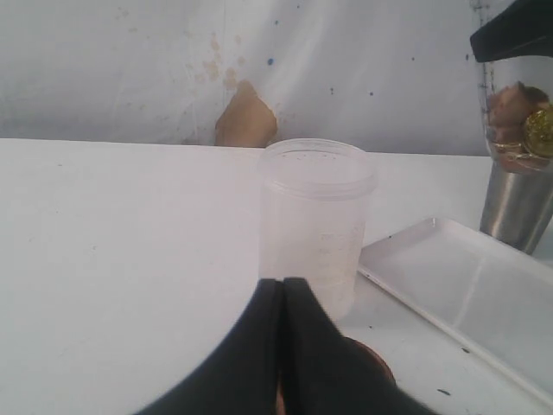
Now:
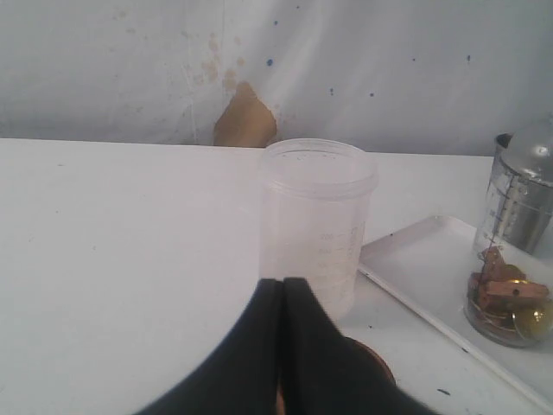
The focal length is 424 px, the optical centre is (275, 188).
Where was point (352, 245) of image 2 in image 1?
[353, 246]
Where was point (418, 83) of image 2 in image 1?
[419, 82]
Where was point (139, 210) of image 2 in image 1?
[140, 209]
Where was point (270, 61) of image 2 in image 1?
[270, 60]
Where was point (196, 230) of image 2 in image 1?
[197, 229]
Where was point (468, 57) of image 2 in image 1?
[466, 56]
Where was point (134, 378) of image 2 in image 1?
[134, 377]
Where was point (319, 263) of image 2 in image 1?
[319, 263]
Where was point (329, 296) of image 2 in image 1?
[329, 297]
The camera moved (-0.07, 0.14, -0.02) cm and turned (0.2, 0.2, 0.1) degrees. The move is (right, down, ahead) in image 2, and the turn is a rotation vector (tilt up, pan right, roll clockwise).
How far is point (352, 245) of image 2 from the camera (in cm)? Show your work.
Match in image 1: (353, 246)
Lens distortion: small
Without the rotation = (353, 246) rotated by (-0.2, -0.2, -0.1) degrees = (352, 247)
Parallax in y = 247 − 245 = 2 px, too small to triangulate
Estimated depth ≈ 35.2 cm
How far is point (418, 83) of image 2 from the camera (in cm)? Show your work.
Match in image 1: (419, 82)
Lens distortion: small
Without the rotation = (419, 82) rotated by (-0.2, -0.2, -0.1) degrees = (417, 83)
Parallax in x = 417 − 418 = -1 px, too small to triangulate
Estimated depth ≈ 72.7 cm
